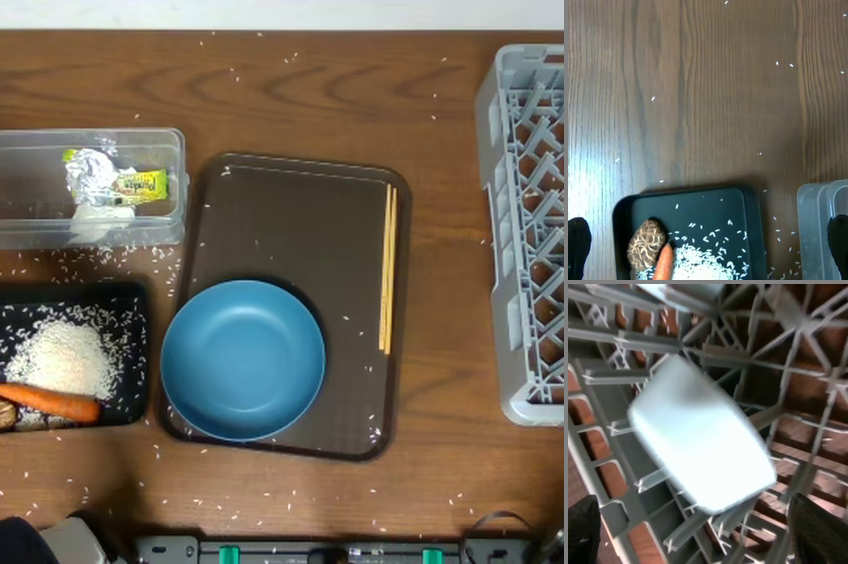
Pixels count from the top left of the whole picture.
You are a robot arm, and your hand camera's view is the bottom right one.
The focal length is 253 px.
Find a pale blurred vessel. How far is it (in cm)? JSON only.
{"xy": [700, 442], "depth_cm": 14.3}
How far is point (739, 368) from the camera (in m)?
0.229
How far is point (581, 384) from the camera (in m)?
0.273
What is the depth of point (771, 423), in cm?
22.6
